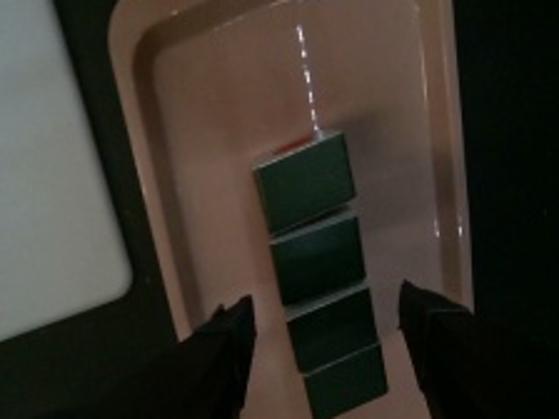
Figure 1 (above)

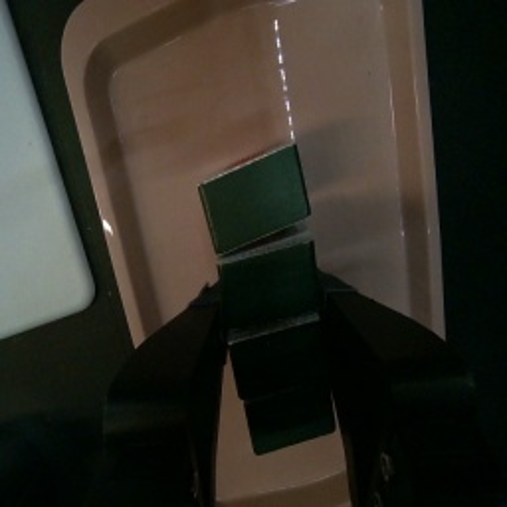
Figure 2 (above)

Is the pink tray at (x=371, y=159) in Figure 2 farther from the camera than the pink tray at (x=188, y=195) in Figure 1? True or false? False.
